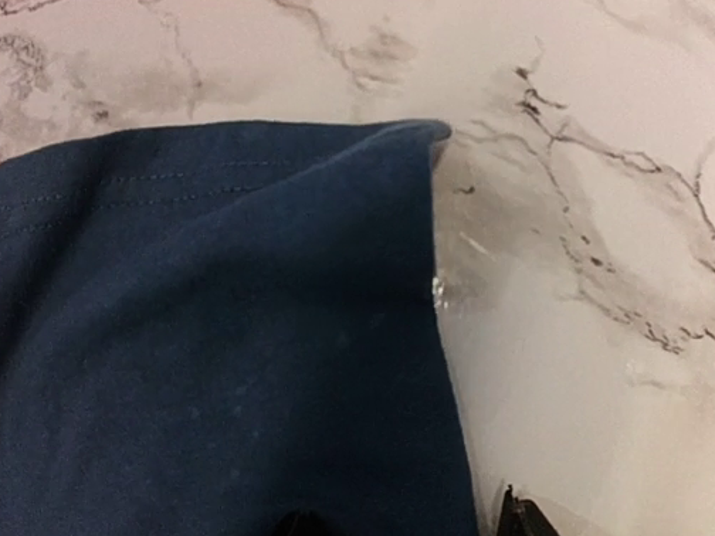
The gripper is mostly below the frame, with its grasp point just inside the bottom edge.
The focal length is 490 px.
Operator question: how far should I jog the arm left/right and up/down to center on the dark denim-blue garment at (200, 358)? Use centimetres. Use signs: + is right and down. [-4.2, -3.3]
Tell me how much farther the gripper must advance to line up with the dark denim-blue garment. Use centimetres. 1.8
